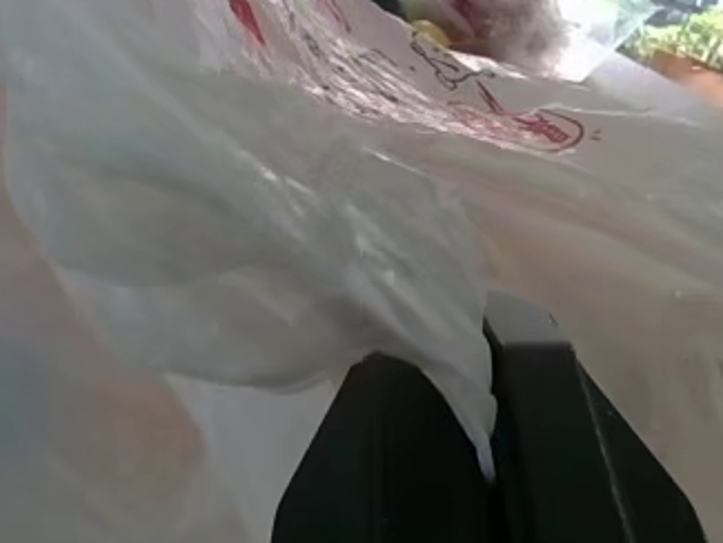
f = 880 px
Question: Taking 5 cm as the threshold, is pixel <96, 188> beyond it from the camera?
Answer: Yes.

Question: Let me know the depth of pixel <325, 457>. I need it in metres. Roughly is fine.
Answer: Estimated at 0.07 m.

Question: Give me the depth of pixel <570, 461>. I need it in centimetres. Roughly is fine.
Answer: Depth: 7 cm.

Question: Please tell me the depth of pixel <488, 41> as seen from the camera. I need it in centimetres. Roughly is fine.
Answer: About 59 cm from the camera.

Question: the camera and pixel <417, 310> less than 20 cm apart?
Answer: Yes.

